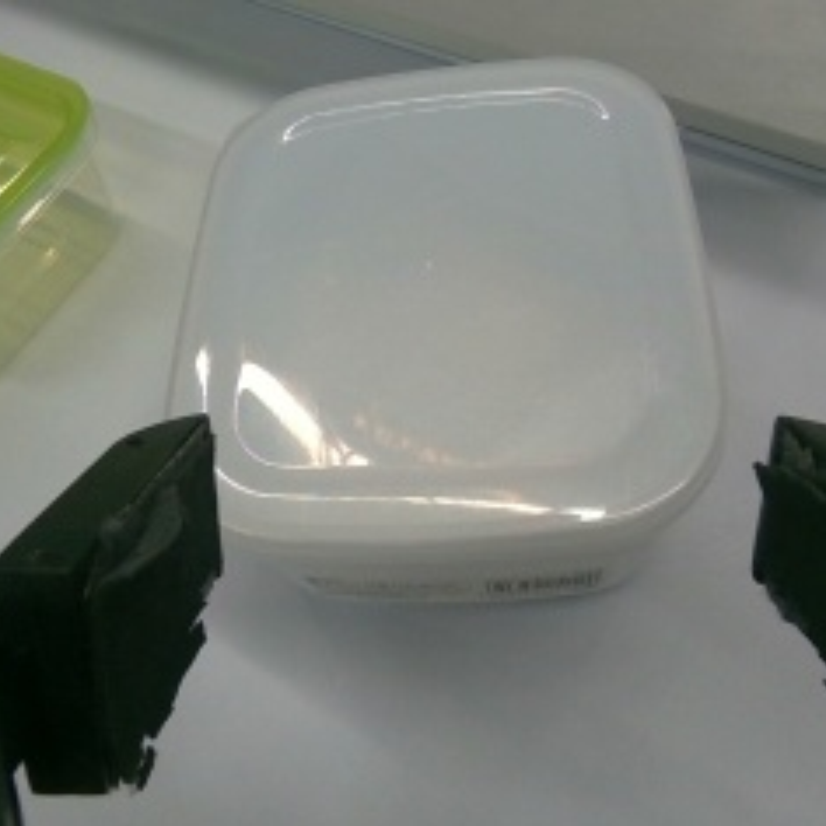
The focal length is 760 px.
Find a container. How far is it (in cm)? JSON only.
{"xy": [446, 348], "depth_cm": 15.6}
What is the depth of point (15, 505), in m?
0.232
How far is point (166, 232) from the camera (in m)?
0.275
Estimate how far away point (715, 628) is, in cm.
18.6
